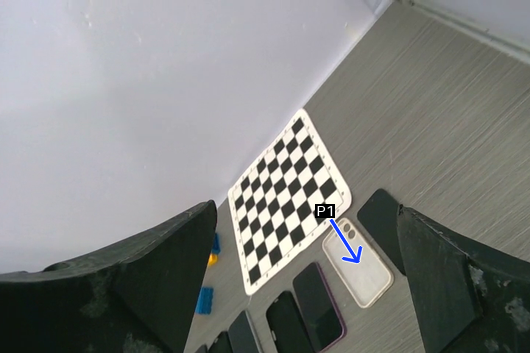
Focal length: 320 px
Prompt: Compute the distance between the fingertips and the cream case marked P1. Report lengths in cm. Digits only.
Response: 42.0

